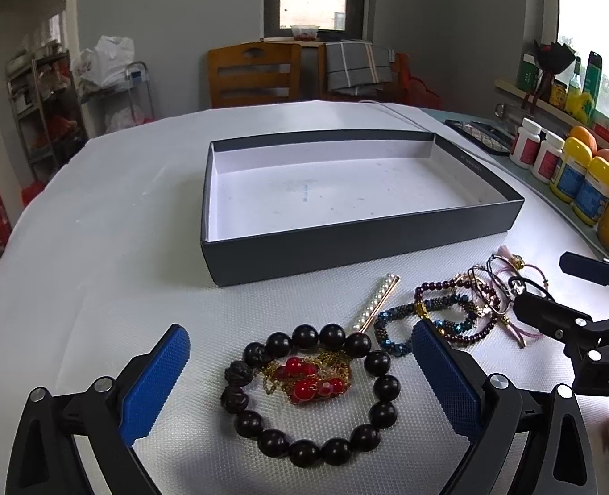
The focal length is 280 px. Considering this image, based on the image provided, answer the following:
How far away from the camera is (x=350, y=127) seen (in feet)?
1.405

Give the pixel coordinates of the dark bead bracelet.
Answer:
(314,393)

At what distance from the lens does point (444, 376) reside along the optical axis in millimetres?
75

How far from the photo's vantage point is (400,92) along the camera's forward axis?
103.3cm

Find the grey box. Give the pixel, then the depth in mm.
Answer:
[359,239], 179 mm

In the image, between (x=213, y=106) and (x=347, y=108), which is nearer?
(x=347, y=108)

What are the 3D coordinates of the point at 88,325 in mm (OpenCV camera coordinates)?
(-154, 56, 145)

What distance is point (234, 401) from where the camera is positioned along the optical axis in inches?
4.45

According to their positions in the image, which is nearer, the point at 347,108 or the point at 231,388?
the point at 231,388

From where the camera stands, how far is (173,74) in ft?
3.132

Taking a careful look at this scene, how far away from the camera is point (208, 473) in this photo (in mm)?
92

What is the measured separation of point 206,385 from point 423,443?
0.119 m

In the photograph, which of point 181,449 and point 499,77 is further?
point 499,77

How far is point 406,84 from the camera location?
39.30 inches

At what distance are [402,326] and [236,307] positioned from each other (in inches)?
4.16

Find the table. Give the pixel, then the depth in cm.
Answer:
[122,266], 18.8 cm

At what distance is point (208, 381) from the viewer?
0.428 ft

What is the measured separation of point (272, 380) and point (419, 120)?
0.558 metres

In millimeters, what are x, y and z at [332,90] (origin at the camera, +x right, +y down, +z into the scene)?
(120, -671, 1038)

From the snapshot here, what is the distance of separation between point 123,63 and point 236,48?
19.29 inches
